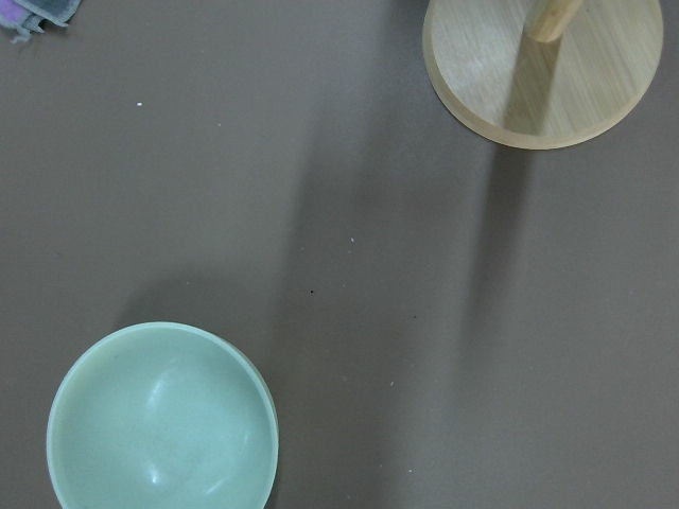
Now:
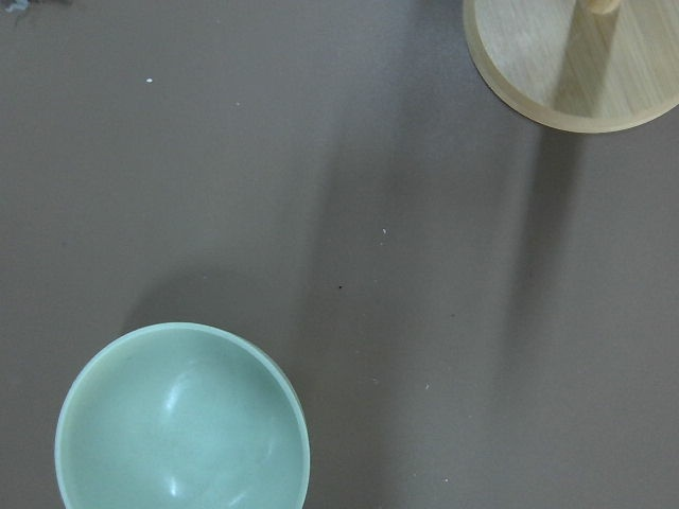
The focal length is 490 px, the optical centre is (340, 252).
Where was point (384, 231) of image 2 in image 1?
[352, 240]
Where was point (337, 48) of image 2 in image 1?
[310, 74]
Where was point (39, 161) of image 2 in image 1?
[38, 177]
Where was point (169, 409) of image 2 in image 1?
[153, 405]
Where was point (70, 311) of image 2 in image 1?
[64, 314]
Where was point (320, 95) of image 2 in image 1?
[294, 117]
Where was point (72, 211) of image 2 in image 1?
[67, 222]
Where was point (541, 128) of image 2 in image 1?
[494, 145]
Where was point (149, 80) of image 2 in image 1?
[139, 103]
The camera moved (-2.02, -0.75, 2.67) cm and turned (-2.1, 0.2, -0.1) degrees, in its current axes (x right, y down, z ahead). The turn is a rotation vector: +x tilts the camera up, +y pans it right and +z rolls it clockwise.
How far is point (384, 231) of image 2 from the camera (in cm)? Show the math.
Match in image 1: (352, 240)
Lens distortion: small
With the camera's turn undone = (352, 240) rotated by (2.1, -0.2, 0.1) degrees = (350, 222)
Disparity in x = 350 − 384 = -34 px
Pixels from centre = 350 − 340 = 10 px
Depth = (focal length × move right − pixels from centre × move ahead) / disparity = (490 × (-2.02) − 10 × 2.67) / (-34) = (-989.8 − 26.7) / (-34) = -1016.5 / (-34) = 29.9 cm
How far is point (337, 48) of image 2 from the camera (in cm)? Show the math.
Match in image 1: (310, 74)
Lens distortion: small
With the camera's turn undone = (310, 74) rotated by (2.1, -0.2, 0.1) degrees = (308, 53)
Disparity in x = 308 − 337 = -29 px
Pixels from centre = 308 − 340 = -32 px
Depth = (focal length × move right − pixels from centre × move ahead) / disparity = (490 × (-2.02) − (-32) × 2.67) / (-29) = (-989.8 − (-85.44)) / (-29) = -904.36 / (-29) = 31.2 cm
